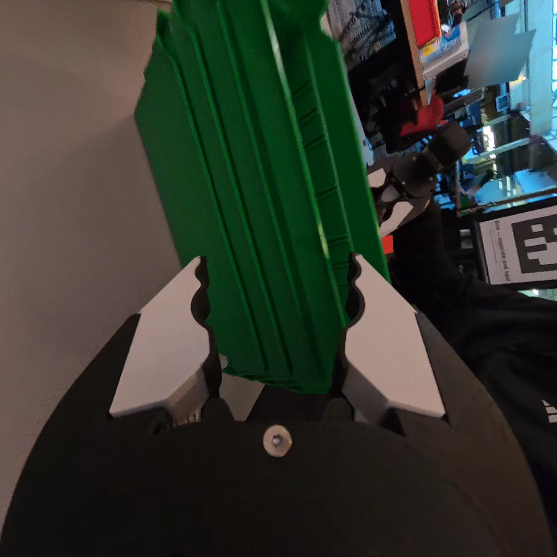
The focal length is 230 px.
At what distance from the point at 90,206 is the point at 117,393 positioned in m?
0.209

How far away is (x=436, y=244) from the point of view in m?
0.522

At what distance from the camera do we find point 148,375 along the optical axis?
0.066 m

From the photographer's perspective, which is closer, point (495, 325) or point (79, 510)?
point (79, 510)

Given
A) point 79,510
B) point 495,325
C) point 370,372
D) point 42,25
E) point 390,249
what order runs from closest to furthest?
point 79,510 < point 370,372 < point 42,25 < point 495,325 < point 390,249

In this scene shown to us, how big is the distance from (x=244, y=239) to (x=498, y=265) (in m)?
0.848

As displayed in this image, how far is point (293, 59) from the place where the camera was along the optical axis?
0.669 ft

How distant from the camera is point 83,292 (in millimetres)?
194

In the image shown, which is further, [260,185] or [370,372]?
[260,185]

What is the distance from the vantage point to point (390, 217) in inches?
14.51

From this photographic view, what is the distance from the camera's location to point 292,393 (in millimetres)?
384

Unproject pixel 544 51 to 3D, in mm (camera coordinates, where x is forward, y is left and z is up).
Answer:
(4057, -4626, 3946)

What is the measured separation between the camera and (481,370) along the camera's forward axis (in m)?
0.428

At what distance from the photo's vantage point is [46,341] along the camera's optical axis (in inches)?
6.85

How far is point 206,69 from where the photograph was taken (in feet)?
0.489

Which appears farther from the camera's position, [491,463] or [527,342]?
[527,342]

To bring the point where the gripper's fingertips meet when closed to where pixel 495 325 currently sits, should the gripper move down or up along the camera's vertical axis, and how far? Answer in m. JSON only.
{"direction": "down", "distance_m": 0.111}

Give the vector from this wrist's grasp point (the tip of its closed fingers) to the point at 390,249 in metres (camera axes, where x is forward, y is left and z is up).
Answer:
(0.588, -0.353, 0.076)

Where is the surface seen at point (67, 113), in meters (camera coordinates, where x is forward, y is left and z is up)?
(0.199, 0.180, 0.141)

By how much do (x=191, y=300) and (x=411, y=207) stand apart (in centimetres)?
38.7

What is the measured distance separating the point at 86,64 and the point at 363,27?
4.301 metres

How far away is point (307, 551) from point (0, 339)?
22.8 cm

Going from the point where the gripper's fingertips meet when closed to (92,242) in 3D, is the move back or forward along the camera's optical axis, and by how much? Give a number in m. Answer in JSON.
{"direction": "forward", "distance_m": 0.050}

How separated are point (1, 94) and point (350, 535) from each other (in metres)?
0.309

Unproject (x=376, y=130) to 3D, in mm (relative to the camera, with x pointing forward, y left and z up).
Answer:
(2310, -974, 1461)

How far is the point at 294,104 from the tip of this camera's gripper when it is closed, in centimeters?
15.7

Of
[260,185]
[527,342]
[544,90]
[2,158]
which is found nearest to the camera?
[260,185]
